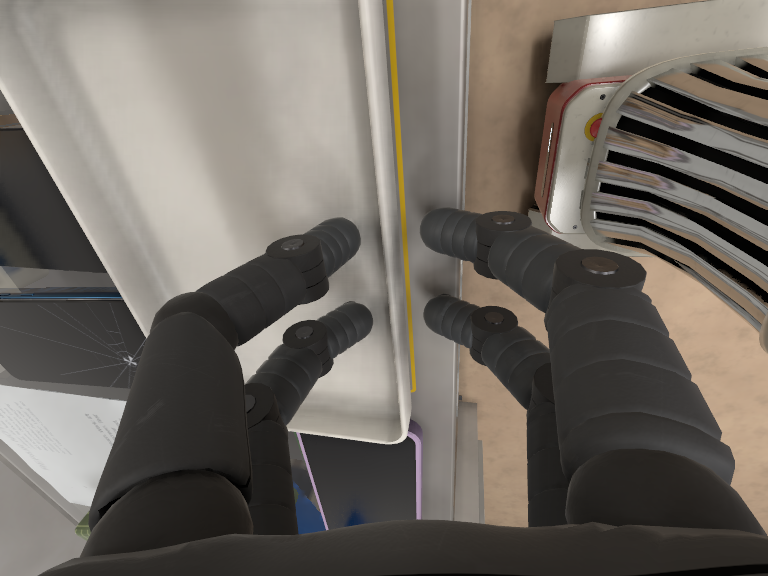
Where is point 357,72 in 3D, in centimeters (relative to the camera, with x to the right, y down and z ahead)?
(-0.8, -6.8, 11.1)

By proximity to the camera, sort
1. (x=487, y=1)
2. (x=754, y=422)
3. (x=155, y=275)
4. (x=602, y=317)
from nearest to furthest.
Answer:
1. (x=602, y=317)
2. (x=155, y=275)
3. (x=487, y=1)
4. (x=754, y=422)

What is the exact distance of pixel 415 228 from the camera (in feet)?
0.454

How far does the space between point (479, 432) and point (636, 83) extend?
4.366 feet

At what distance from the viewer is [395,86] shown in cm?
11.3

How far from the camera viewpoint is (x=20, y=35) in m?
0.121

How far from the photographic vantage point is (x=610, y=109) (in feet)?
1.934

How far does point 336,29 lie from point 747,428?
5.778ft

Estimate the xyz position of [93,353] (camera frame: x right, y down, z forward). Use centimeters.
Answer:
(-18.1, 4.1, 22.0)

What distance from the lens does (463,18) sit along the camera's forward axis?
10.1 cm

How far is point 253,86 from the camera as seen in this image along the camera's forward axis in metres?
0.119

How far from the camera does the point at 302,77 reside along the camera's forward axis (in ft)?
0.376

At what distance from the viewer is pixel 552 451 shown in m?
0.081

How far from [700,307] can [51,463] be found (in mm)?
1410

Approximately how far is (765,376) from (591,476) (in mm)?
1571

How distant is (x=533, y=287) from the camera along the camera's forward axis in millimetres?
86

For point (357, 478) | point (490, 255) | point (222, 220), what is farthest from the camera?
point (357, 478)

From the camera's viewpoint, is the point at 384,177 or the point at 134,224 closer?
the point at 384,177

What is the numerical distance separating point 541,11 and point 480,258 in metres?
0.897

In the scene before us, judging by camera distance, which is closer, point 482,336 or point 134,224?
point 482,336

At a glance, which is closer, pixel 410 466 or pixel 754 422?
pixel 410 466

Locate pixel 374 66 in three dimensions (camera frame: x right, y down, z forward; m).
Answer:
(-0.003, -0.058, 0.093)

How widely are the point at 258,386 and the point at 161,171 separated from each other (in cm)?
10.1
